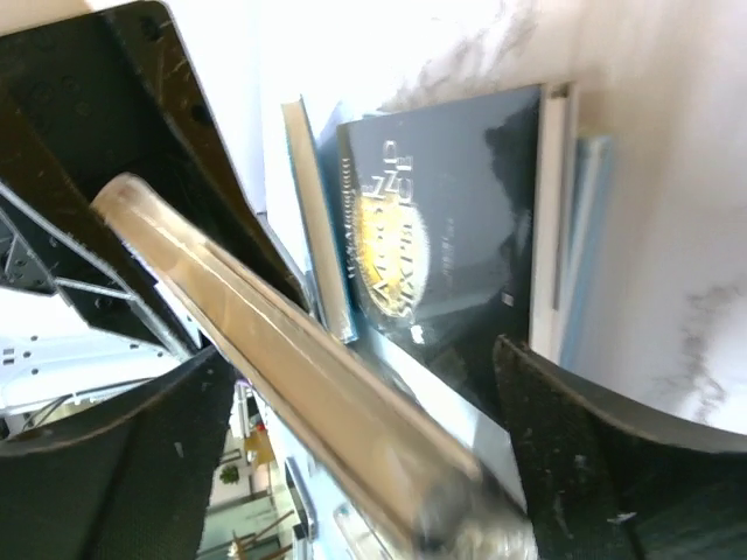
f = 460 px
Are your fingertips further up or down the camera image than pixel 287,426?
up

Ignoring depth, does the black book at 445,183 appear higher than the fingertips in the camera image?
yes

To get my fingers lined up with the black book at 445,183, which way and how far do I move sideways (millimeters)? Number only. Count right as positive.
39

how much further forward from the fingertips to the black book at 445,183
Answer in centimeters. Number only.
10.1

